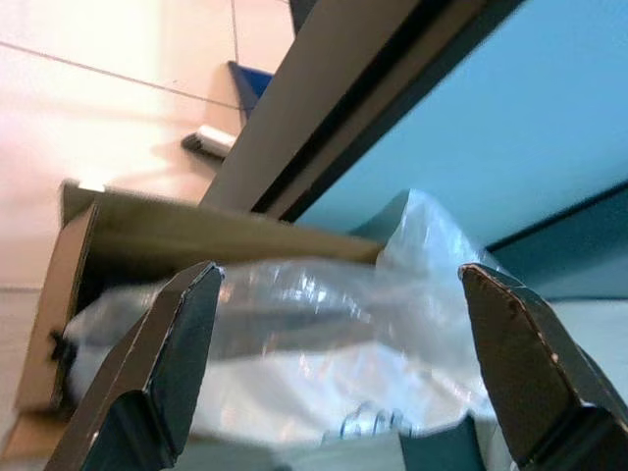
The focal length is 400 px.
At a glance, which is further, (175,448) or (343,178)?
(343,178)

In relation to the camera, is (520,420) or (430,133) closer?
(520,420)

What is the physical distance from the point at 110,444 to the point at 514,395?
75 mm

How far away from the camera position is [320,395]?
1.047 ft

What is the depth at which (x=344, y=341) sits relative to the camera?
1.177 ft

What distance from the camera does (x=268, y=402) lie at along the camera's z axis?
0.30 m

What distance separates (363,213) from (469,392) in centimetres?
24.0

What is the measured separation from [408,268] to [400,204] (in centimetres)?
7.9

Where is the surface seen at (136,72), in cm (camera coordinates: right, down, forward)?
(-44.5, -39.7, 95.7)

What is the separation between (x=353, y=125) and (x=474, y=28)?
11.9 cm

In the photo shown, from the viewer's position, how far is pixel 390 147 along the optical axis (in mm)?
381

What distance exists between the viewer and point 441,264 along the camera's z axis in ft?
1.40

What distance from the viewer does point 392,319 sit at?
15.00 inches

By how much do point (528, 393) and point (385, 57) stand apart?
10.71 inches

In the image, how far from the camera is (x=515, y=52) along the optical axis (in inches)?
11.27

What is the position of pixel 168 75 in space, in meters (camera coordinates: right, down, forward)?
(-0.384, -0.405, 0.996)

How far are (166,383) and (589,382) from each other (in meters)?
0.07

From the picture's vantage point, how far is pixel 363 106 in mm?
333

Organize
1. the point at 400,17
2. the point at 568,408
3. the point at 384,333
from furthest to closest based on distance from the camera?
the point at 384,333
the point at 400,17
the point at 568,408

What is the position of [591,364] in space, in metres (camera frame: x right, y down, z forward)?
(0.048, 0.023, 0.073)

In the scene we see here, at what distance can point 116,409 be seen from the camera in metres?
0.06

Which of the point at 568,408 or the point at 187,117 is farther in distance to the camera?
the point at 187,117

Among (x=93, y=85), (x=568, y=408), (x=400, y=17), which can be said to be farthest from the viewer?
(x=93, y=85)
